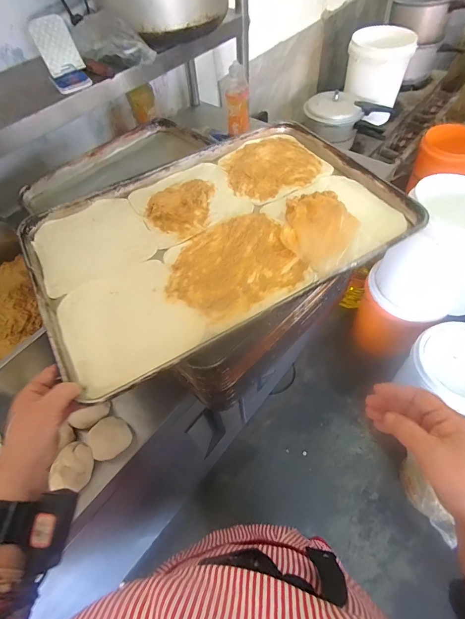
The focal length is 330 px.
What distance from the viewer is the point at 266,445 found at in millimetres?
1312

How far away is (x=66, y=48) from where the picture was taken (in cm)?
69.5

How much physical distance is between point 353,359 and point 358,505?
566 millimetres

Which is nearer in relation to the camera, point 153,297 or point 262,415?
point 153,297

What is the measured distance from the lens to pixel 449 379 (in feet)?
3.467

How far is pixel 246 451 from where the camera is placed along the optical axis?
4.273ft

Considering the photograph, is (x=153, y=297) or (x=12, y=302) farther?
(x=12, y=302)

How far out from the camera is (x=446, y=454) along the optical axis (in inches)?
11.13

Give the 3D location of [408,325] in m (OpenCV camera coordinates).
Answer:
(0.717, 0.066, 1.346)

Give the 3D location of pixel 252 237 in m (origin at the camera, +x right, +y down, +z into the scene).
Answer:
(0.034, -0.121, 0.557)

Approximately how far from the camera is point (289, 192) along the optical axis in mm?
618

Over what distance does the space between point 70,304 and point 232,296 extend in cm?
24.4

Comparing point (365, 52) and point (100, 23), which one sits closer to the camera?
point (100, 23)

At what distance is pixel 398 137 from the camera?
6.348ft

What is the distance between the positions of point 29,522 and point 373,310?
53.82 inches

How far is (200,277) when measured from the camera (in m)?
0.518

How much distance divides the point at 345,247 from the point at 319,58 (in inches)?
73.66

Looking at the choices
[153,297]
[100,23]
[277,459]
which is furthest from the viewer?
[277,459]

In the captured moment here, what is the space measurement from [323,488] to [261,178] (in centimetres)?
112.5

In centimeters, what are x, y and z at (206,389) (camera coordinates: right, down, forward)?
(-3.9, 11.9, 49.1)

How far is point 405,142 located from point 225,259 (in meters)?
1.964

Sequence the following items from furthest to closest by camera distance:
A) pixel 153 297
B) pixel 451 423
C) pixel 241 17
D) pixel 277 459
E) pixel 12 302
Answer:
pixel 277 459
pixel 241 17
pixel 12 302
pixel 153 297
pixel 451 423

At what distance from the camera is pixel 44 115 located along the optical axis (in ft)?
2.268
